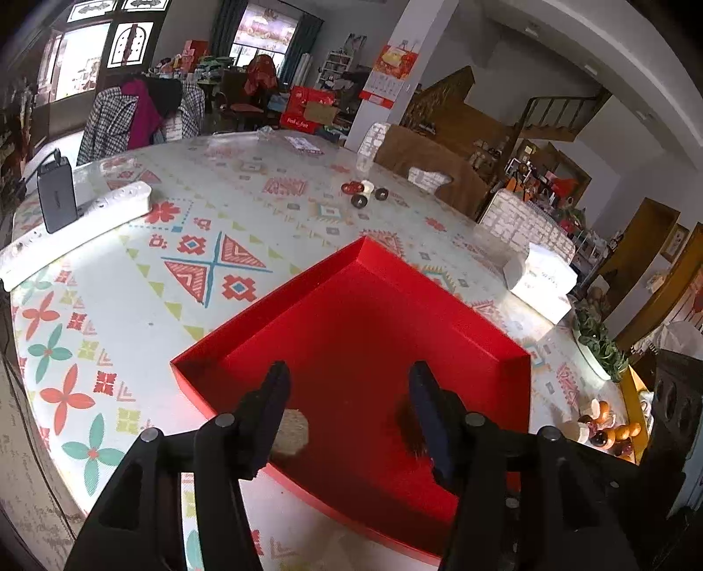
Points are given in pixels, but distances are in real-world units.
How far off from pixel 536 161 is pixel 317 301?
11.066ft

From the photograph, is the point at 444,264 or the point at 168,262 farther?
the point at 444,264

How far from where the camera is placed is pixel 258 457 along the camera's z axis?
6.8 cm

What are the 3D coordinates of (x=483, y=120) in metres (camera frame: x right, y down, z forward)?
(2.060, -2.727, 3.160)

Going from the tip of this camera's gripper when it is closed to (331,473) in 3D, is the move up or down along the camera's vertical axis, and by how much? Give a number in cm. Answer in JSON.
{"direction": "down", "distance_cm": 7.3}

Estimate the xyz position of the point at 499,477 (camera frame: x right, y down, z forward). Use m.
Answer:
(0.038, 0.046, 0.049)

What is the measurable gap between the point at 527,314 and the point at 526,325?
0.046m

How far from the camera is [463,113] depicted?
3.186 m

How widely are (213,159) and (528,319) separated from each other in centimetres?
62.2

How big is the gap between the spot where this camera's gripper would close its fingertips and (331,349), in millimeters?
78

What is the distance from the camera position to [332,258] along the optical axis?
0.808ft

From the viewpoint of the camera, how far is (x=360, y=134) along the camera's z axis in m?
2.301

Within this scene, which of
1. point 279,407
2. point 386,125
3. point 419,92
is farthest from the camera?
point 419,92

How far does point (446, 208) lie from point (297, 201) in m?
0.435

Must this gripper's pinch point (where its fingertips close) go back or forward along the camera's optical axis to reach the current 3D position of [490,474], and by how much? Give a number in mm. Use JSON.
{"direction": "back", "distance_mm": 80}

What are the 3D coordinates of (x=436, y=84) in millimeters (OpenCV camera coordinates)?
(1166, -2877, 2694)

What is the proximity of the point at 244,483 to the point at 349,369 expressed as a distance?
0.113 m

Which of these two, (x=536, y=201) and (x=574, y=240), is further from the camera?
(x=574, y=240)

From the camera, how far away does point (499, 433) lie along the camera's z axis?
0.067 meters

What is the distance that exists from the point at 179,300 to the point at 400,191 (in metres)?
0.545

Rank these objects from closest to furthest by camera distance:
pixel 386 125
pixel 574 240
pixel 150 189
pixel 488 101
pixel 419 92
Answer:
pixel 150 189 → pixel 386 125 → pixel 419 92 → pixel 574 240 → pixel 488 101

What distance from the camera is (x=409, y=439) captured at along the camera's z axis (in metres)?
0.172

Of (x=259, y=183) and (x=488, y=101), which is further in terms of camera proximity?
(x=488, y=101)

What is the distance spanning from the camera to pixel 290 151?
1.813 feet

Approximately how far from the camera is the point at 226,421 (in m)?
0.073

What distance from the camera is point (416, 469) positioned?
0.511ft

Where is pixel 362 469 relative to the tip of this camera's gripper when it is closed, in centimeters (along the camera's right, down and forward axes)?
(0.8, 7.5, 1.5)
